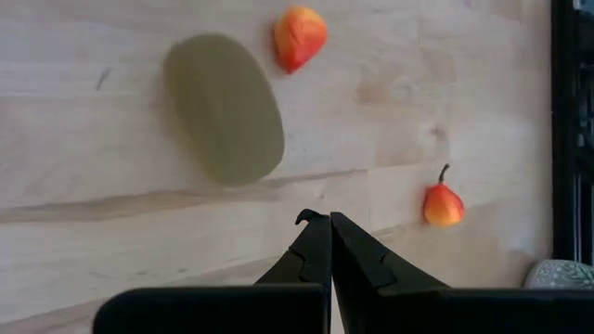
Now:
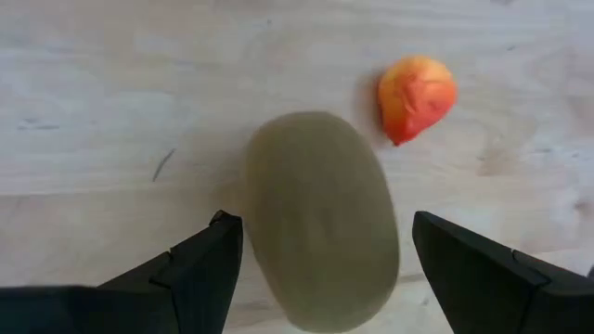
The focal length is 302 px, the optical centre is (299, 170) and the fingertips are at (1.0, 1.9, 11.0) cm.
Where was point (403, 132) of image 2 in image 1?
[292, 62]
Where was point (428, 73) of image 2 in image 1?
[305, 16]
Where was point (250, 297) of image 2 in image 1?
[180, 185]
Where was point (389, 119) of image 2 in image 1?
[282, 54]
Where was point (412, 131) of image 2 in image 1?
[298, 61]
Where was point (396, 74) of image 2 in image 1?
[284, 18]
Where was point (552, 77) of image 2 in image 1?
[409, 35]
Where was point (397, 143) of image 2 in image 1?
[289, 71]
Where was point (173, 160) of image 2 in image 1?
[111, 75]
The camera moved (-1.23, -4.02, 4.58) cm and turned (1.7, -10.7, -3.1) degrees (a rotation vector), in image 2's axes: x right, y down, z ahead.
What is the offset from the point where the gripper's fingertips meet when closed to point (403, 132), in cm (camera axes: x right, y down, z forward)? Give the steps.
Same point in image 1: (292, 62)
Lens distortion: small
Corrected for the turn = (292, 62) rotated by (-1.7, 10.7, 3.1) degrees = (354, 72)
Disparity in y = 72 - 132 = -60 px
Pixels from centre = 72 - 170 = -98 px
Depth = (focal length * move down - pixels from centre * move ahead) / disparity = (302 * (-4.02) - (-98) * 4.58) / (-60) = (-1214.04 - (-448.84)) / (-60) = -765.2 / (-60) = 12.8 cm
Right of the camera = (x - centre x) * depth / focal length = (403 - 299) * 12.8 / 302 = 4.4 cm
Down from the camera = (y - centre y) * depth / focal length = (132 - 170) * 12.8 / 302 = -1.6 cm
From the fingertips = (right, down, depth) - fingertips = (4.4, -1.6, 12.8) - (1.0, 1.9, 11.0) = (3.4, -3.5, 1.8) cm
Would closing now pinch that exact spot? no
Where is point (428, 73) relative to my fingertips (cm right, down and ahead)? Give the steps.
Same point in image 1: (305, 16)
Lens distortion: small
Corrected for the turn = (305, 16) rotated by (-1.7, 10.7, 3.1) degrees = (370, 26)
Disparity in x = 370 - 428 = -58 px
Pixels from centre = 370 - 299 = 71 px
Depth = (focal length * move right - pixels from centre * move ahead) / disparity = (302 * (-1.23) - 71 * 4.58) / (-58) = (-371.46 - 325.18) / (-58) = -696.64 / (-58) = 12.0 cm
Right of the camera = (x - centre x) * depth / focal length = (428 - 299) * 12.0 / 302 = 5.1 cm
Down from the camera = (y - centre y) * depth / focal length = (73 - 170) * 12.0 / 302 = -3.9 cm
From the fingertips = (right, down, depth) - fingertips = (5.1, -3.9, 12.0) - (1.0, 1.9, 11.0) = (4.1, -5.8, 1.0) cm
Would closing now pinch that exact spot? no
